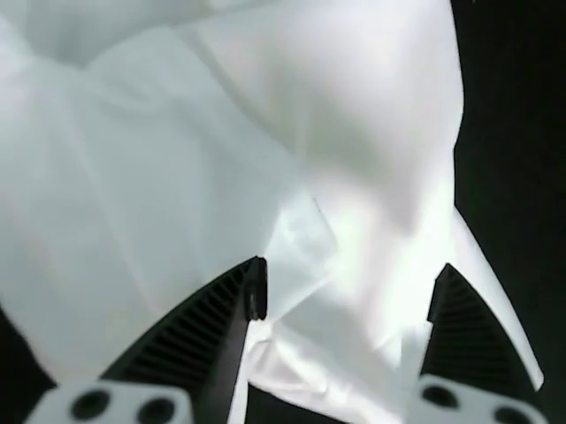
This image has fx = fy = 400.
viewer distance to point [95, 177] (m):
0.15
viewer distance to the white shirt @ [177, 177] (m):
0.15
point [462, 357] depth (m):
0.08
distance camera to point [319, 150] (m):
0.16
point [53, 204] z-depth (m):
0.15
